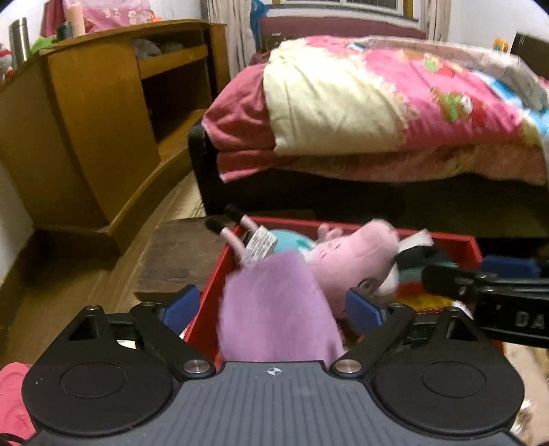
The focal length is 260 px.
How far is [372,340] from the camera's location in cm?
7.2

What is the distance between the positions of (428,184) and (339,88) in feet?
0.715

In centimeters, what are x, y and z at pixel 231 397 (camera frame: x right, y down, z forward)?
(-1.0, 3.8, 4.9)

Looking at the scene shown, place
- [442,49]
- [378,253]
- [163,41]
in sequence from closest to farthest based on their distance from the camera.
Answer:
1. [378,253]
2. [442,49]
3. [163,41]

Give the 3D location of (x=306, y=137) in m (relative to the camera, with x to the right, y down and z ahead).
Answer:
(0.043, -0.124, 0.319)

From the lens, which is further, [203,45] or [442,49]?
[203,45]

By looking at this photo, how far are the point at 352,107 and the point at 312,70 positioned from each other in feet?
0.298

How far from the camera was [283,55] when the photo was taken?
53.6 centimetres

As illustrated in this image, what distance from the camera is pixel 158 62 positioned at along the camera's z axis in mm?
677

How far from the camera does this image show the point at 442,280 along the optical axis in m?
0.116

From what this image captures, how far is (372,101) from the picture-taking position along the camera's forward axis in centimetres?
29.2

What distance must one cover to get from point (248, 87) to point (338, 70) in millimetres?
139

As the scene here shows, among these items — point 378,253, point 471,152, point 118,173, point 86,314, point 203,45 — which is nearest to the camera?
point 86,314

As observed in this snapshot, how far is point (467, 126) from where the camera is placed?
0.909 feet

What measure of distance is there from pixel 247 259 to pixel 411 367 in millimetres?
193

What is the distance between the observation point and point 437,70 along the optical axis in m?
0.300

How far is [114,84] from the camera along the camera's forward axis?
512mm

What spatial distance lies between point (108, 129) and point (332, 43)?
0.926m

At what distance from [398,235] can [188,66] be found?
134.9 cm

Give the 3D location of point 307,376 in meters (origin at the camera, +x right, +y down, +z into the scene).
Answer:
(0.009, 0.037, 0.057)

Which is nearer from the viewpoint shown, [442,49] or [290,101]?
[290,101]

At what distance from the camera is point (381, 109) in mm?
291

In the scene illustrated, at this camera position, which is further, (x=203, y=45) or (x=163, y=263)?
(x=203, y=45)
